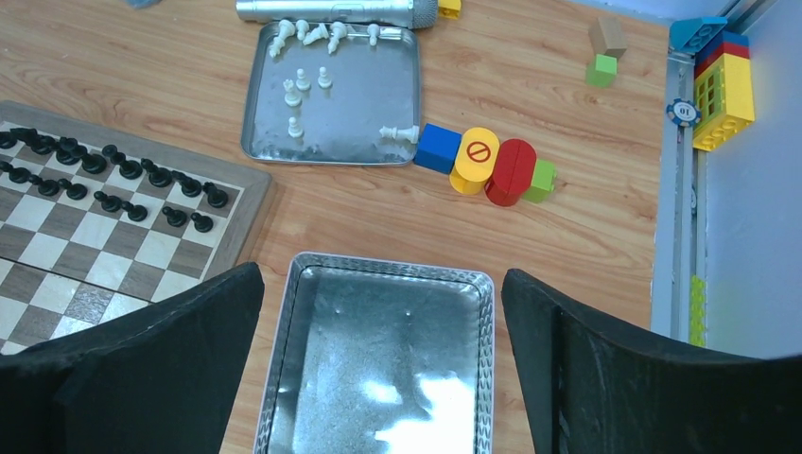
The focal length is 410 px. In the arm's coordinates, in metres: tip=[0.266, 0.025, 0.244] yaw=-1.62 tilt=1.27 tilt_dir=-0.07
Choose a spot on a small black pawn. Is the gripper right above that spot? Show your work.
Small black pawn: at (76, 189)
Going straight down, the gripper lands at: (372, 343)
Gap right in the image ≈ -0.273 m
Gap up in the image ≈ 0.129 m
Image right, in the arm's axes = (cos(yaw), sin(yaw)) = (cos(-1.62), sin(-1.62)) = (-0.049, -0.999)
Image up, in the arm's axes = (-sin(yaw), cos(yaw)) = (0.999, -0.049)
Move = gap right * image right + gap up * image up = -0.273 * (-0.049, -0.999) + 0.129 * (0.999, -0.049) = (0.142, 0.266) m
New position = tip + move = (0.266, 0.025) + (0.142, 0.266) = (0.408, 0.291) m
Length of the move = sqrt(0.142^2 + 0.266^2) = 0.302 m
Lined up (within 0.02 m)? 0.302 >= 0.02, so no
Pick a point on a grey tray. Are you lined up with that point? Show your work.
Grey tray: at (379, 383)
Going straight down, the gripper lands at: (372, 343)
Gap right in the image ≈ 0.008 m
Gap up in the image ≈ -0.034 m
Image right, in the arm's axes = (cos(yaw), sin(yaw)) = (cos(-1.62), sin(-1.62)) = (-0.049, -0.999)
Image up, in the arm's axes = (-sin(yaw), cos(yaw)) = (0.999, -0.049)
Move = gap right * image right + gap up * image up = 0.008 * (-0.049, -0.999) + (-0.034) * (0.999, -0.049) = (-0.034, -0.006) m
New position = tip + move = (0.266, 0.025) + (-0.034, -0.006) = (0.232, 0.019) m
Length of the move = sqrt((-0.034)^2 + (-0.006)^2) = 0.035 m
Lined up (within 0.02 m)? 0.035 >= 0.02, so no
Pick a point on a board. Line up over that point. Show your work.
Board: at (93, 264)
Going straight down, the gripper lands at: (372, 343)
Gap right in the image ≈ -0.242 m
Gap up in the image ≈ 0.060 m
Image right, in the arm's axes = (cos(yaw), sin(yaw)) = (cos(-1.62), sin(-1.62)) = (-0.049, -0.999)
Image up, in the arm's axes = (-sin(yaw), cos(yaw)) = (0.999, -0.049)
Move = gap right * image right + gap up * image up = -0.242 * (-0.049, -0.999) + 0.060 * (0.999, -0.049) = (0.072, 0.239) m
New position = tip + move = (0.266, 0.025) + (0.072, 0.239) = (0.338, 0.264) m
Length of the move = sqrt(0.072^2 + 0.239^2) = 0.250 m
Already lined up (within 0.02 m)? 0.250 >= 0.02, so no
